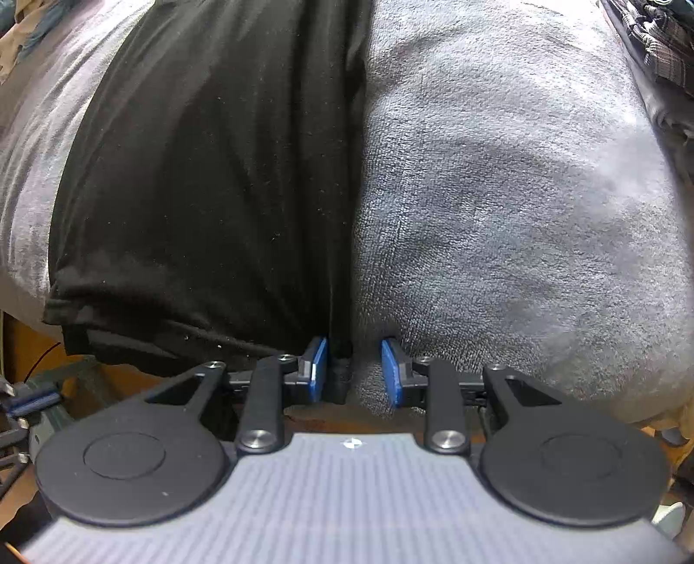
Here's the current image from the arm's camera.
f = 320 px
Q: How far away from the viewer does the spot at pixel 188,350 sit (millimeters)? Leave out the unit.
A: 143
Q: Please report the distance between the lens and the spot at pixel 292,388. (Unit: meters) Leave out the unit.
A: 0.087
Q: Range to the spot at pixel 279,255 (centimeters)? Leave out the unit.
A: 13.7
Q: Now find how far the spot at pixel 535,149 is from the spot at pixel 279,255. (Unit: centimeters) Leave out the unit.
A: 13.2
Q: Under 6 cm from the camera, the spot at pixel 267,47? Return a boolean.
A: false
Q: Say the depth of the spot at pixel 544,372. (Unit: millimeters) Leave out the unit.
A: 122
